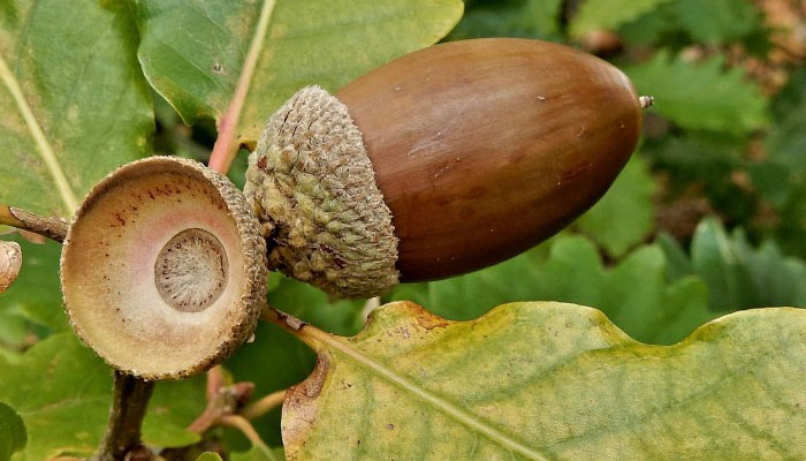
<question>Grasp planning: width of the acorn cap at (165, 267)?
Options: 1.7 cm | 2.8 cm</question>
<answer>1.7 cm</answer>
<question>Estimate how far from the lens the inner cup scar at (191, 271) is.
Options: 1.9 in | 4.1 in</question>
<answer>4.1 in</answer>
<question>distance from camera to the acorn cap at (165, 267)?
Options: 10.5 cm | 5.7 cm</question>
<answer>10.5 cm</answer>
